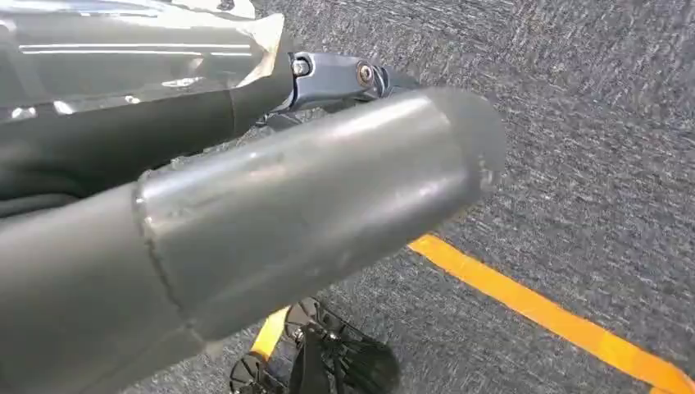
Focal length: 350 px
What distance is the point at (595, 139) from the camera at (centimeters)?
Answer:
17.0
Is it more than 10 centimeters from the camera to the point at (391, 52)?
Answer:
Yep
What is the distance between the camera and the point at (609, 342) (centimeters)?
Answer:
16.8
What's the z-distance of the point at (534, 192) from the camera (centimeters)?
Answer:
17.7
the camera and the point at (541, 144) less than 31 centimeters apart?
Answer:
Yep
